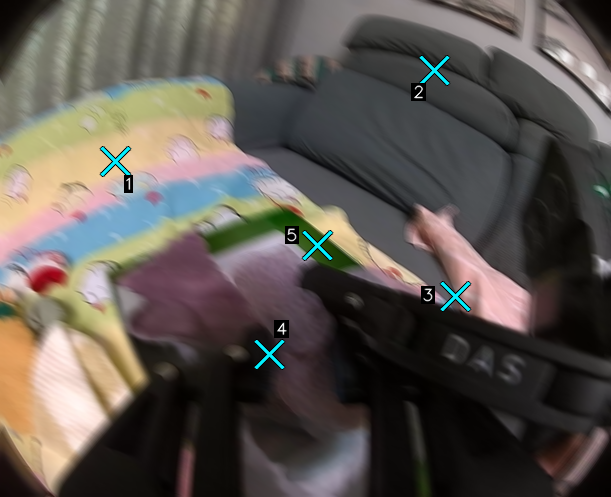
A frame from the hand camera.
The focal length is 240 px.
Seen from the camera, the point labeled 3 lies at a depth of 36.8cm.
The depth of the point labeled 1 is 36.7cm.
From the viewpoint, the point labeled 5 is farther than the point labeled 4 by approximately 16.8cm.
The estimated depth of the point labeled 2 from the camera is 53.8cm.
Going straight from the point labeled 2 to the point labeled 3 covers 74.5cm.
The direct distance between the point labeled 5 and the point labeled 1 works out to 49.7cm.
